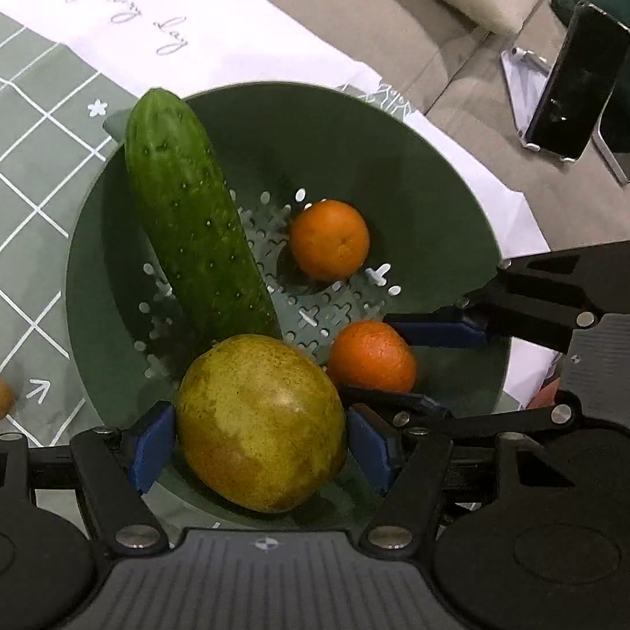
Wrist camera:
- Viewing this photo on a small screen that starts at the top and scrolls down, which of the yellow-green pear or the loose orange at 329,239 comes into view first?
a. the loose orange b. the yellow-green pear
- a.
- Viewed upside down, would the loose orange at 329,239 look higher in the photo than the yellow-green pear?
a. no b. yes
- a.
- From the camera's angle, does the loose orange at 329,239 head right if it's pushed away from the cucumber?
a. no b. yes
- b.
